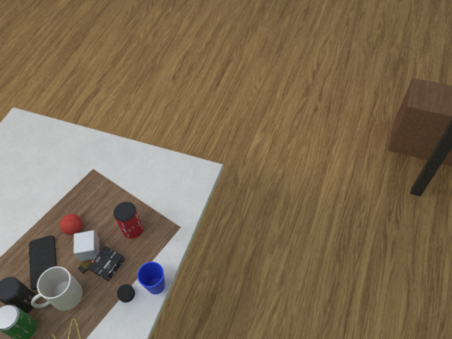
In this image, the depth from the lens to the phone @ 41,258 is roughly 1.33 meters.
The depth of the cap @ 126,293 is 1.24 meters.
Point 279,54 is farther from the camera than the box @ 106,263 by 1.47 meters.
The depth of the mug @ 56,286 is 1.28 meters.
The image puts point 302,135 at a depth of 2.40 meters.
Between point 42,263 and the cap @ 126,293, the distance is 0.28 meters.
